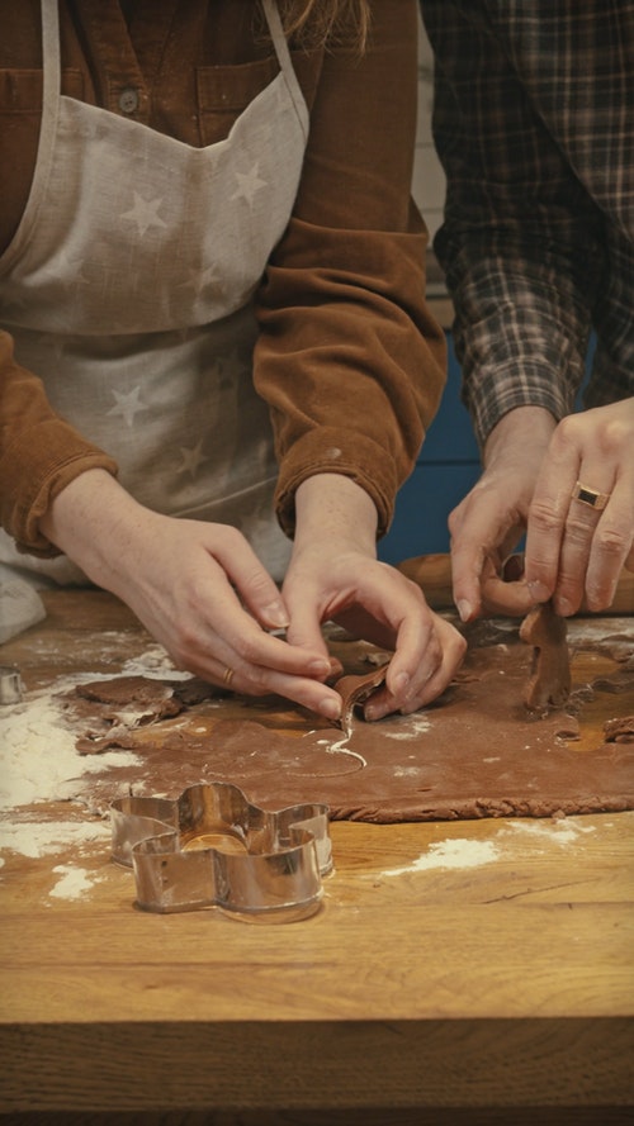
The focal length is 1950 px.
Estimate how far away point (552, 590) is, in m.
1.00
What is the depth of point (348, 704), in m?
0.98
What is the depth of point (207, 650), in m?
1.02
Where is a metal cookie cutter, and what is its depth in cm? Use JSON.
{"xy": [222, 853], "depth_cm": 80.0}
